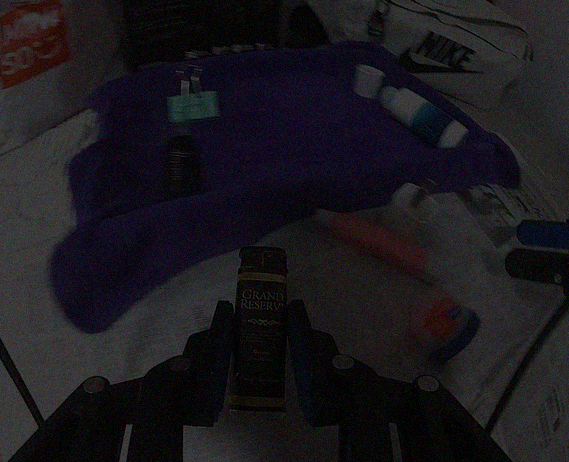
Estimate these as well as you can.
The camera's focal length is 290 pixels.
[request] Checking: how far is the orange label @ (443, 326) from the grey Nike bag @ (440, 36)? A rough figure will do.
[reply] roughly 37 cm
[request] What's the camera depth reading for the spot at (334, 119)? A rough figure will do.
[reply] roughly 25 cm
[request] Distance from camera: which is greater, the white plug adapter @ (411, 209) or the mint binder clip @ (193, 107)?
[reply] the mint binder clip
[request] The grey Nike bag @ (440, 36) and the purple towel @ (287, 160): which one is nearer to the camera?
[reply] the purple towel
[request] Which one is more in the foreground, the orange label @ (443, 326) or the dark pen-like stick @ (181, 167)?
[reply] the orange label
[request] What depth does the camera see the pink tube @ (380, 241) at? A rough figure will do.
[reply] roughly 16 cm
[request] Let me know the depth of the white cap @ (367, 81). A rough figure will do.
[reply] roughly 27 cm
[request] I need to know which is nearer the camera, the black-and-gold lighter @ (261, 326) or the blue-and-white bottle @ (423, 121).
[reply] the black-and-gold lighter
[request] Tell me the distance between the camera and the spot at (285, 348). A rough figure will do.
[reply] roughly 11 cm
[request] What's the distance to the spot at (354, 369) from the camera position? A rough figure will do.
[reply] roughly 7 cm
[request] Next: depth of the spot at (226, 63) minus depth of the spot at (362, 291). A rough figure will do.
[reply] roughly 11 cm
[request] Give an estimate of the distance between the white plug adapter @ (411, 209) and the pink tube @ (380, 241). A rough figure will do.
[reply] roughly 3 cm
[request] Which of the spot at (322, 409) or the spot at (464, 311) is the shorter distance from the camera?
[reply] the spot at (322, 409)
